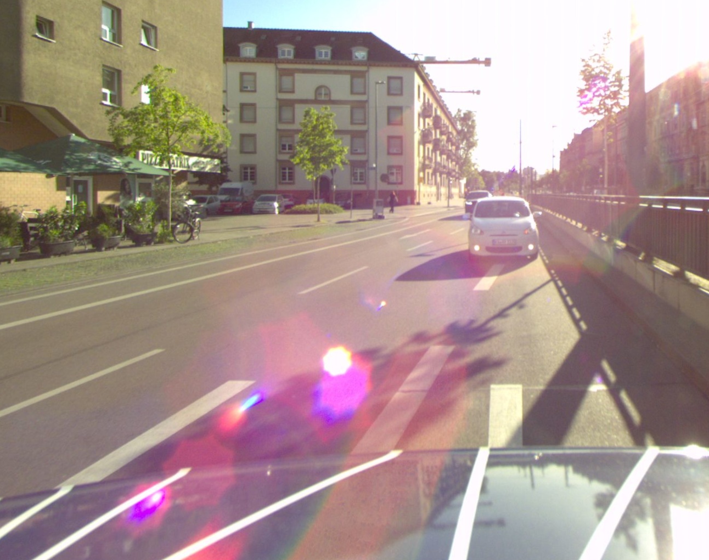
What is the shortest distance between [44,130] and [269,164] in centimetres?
3227

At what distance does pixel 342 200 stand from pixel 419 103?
14878 millimetres

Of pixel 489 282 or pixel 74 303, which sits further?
pixel 74 303

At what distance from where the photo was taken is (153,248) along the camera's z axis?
1829 centimetres

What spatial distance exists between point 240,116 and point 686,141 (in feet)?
187

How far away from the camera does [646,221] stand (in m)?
6.67

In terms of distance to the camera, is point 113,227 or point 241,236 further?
point 241,236

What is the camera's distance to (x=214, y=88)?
31.2m

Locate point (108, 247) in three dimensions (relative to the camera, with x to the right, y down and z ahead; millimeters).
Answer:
(-6651, -1101, 16649)

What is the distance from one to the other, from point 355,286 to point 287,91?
47.6 m

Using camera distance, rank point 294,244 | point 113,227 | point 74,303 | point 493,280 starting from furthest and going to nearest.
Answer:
point 294,244 → point 113,227 → point 74,303 → point 493,280

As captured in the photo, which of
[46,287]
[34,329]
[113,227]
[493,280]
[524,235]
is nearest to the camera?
[34,329]

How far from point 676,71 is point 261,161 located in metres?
58.1

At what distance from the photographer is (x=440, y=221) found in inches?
1147

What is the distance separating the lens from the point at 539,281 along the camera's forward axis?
887 centimetres

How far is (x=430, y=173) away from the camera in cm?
6376

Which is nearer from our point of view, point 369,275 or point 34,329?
point 34,329

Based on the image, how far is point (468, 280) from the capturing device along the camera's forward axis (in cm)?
970

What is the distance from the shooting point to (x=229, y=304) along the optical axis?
922 cm

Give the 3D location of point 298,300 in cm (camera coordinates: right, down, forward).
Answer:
(-81, 29, 911)

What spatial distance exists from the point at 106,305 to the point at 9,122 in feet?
51.2

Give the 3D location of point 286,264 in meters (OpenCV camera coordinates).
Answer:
(-1.56, -0.45, 13.87)

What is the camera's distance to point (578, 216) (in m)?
14.3
